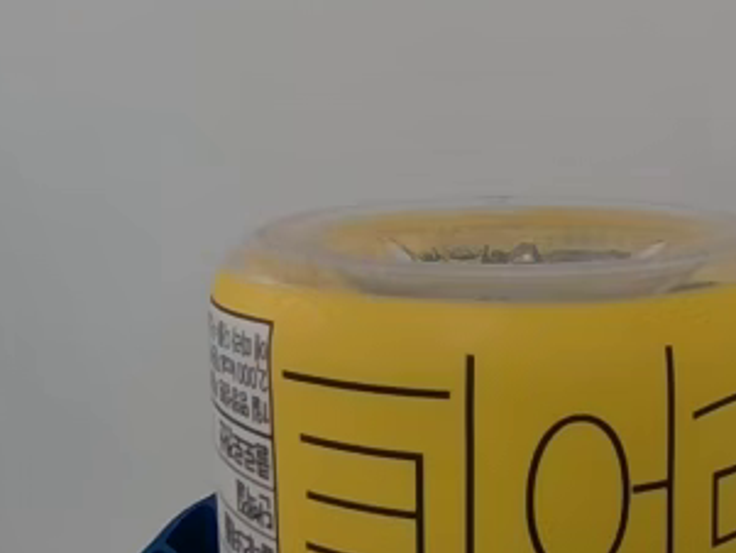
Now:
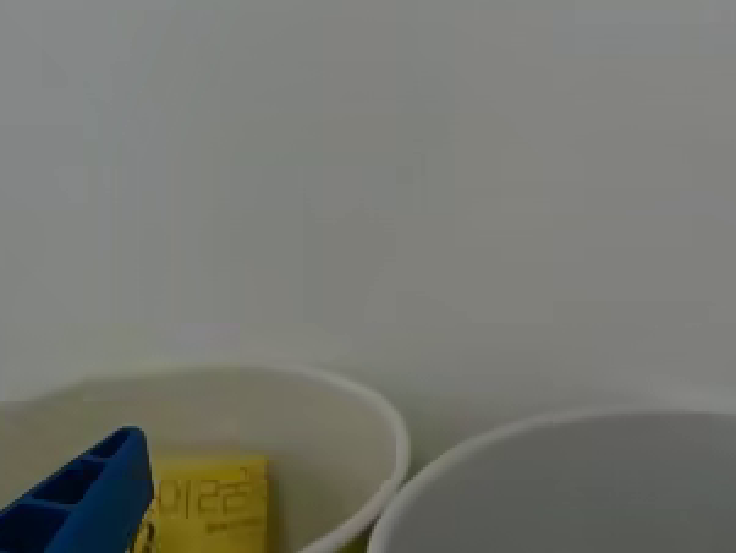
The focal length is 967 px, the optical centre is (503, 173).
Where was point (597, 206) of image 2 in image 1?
out of view
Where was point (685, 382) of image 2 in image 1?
out of view
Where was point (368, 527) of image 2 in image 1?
out of view
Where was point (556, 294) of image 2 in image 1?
out of view
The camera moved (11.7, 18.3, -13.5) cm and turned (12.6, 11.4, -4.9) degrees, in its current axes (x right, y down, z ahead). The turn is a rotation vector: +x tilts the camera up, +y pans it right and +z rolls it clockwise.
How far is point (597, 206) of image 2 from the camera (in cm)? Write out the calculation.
Match in image 1: out of view, so can't triangulate
Depth by eye ≈ 40.5 cm
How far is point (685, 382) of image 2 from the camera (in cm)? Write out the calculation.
Match in image 1: out of view, so can't triangulate
Depth by eye ≈ 41.0 cm
